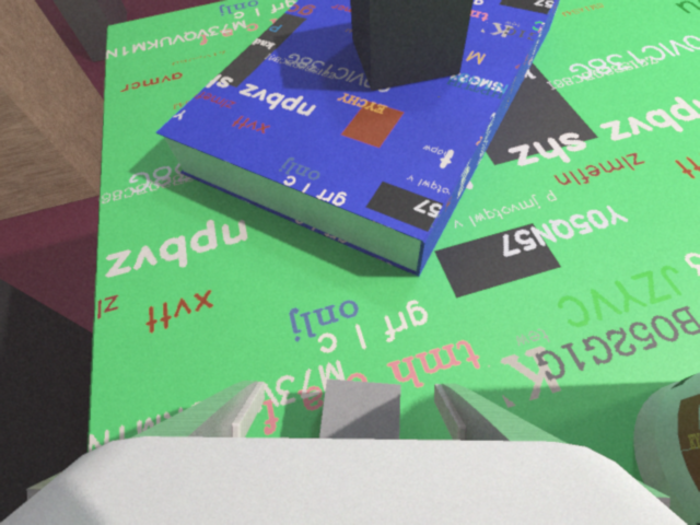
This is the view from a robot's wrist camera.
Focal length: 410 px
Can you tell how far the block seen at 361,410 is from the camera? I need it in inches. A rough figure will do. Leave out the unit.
6
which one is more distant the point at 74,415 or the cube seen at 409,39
point at 74,415
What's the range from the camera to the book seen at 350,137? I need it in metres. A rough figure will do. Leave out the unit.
0.21
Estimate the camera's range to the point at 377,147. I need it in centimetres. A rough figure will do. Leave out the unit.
21
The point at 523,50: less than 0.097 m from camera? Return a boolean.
False
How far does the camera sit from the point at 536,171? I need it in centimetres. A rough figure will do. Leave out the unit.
24
